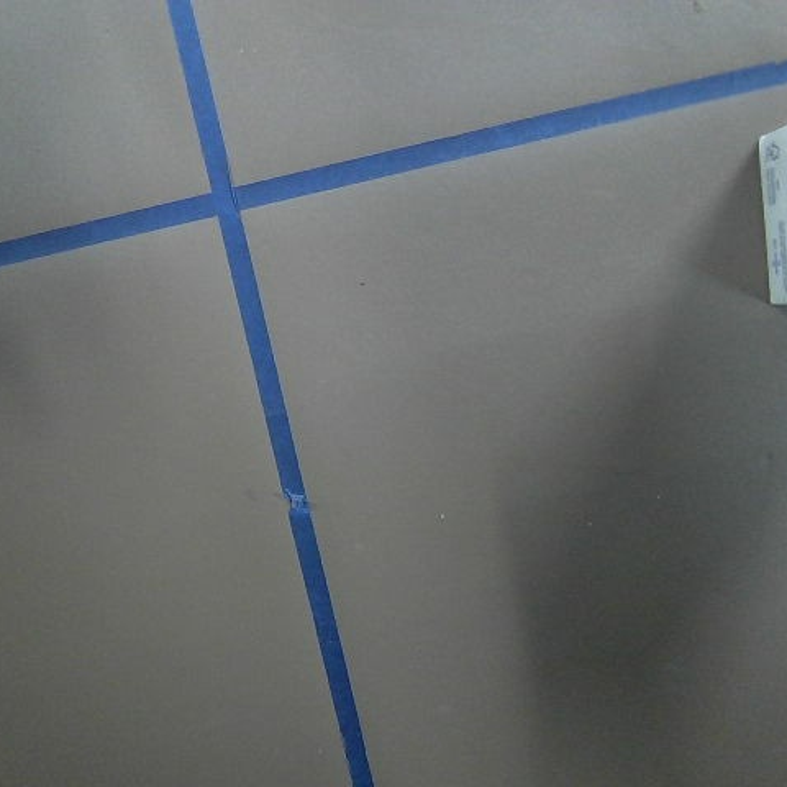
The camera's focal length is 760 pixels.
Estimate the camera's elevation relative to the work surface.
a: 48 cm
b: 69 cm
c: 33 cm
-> c: 33 cm
